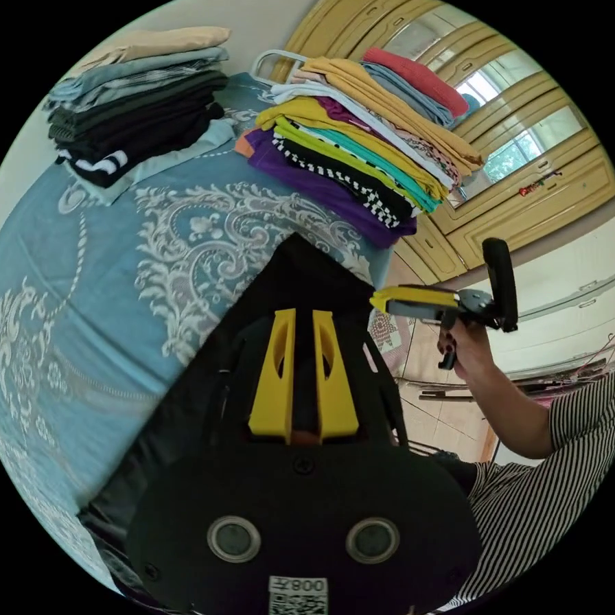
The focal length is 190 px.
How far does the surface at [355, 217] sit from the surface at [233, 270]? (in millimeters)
292 mm
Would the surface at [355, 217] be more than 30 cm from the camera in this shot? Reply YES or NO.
YES
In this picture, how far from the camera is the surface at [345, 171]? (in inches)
14.3 in
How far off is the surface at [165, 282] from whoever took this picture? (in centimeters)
25.4 cm
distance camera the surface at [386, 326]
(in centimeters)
129.4 cm
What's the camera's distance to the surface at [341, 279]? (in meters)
0.381 m
